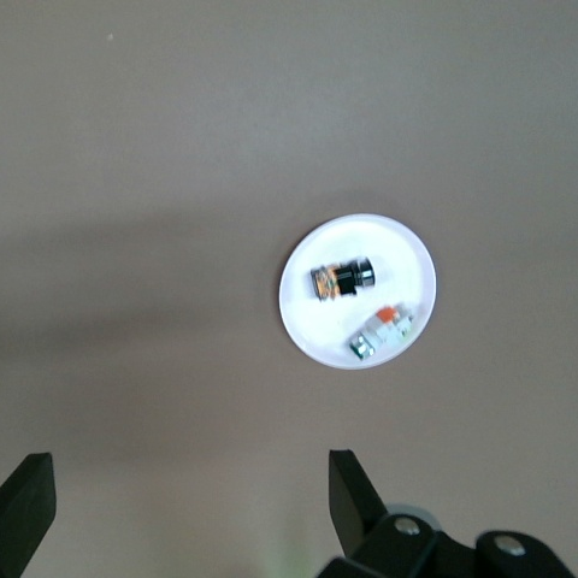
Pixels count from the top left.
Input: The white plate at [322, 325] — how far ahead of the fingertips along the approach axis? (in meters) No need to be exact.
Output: 0.40m
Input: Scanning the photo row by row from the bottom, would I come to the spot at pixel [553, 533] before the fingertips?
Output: yes
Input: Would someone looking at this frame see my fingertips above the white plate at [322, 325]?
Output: no
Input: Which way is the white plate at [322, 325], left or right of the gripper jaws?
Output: right
